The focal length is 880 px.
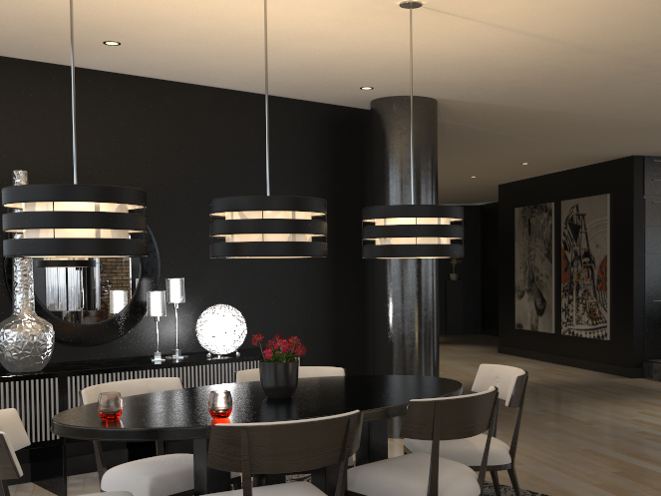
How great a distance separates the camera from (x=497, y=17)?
16.1 ft

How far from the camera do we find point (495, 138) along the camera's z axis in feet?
30.5

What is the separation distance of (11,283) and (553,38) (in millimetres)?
3715

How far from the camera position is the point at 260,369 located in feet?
13.3

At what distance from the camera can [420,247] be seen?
14.3ft

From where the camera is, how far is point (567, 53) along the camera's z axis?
5683 millimetres

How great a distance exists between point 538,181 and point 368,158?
19.7ft

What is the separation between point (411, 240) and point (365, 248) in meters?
0.25

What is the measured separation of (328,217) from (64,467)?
3.01 metres

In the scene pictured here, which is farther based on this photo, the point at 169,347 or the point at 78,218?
the point at 169,347

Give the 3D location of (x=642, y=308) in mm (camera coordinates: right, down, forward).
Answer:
(3844, 746, 10630)

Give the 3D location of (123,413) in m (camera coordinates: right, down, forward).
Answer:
(-0.86, 0.69, 3.67)

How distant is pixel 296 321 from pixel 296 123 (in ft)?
5.22

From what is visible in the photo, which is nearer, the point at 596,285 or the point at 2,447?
the point at 2,447

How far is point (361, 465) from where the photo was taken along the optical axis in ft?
13.4

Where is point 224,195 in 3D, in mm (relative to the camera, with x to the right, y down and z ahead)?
(-793, -393, 6739)

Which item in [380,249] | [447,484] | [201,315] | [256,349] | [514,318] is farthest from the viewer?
[514,318]

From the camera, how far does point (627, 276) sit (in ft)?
35.2

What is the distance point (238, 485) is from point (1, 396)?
1659 mm

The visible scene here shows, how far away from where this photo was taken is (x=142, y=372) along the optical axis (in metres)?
5.64

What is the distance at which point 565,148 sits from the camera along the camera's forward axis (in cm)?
1005

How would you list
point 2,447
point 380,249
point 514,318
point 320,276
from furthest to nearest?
point 514,318 > point 320,276 > point 380,249 > point 2,447

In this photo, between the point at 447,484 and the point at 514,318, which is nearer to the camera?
the point at 447,484
